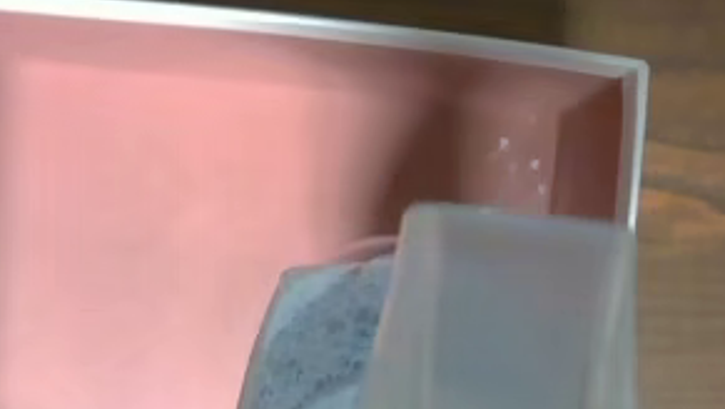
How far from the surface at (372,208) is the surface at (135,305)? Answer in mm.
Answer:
It's about 83 millimeters.
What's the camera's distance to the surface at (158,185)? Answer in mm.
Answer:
I'd say 264 millimeters.
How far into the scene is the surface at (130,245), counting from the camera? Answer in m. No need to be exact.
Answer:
I'd estimate 0.26 meters.
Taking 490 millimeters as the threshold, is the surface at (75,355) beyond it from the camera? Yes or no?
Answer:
No.
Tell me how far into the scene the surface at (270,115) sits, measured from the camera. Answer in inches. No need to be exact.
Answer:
That's 10 inches.
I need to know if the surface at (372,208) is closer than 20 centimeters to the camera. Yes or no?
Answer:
No.
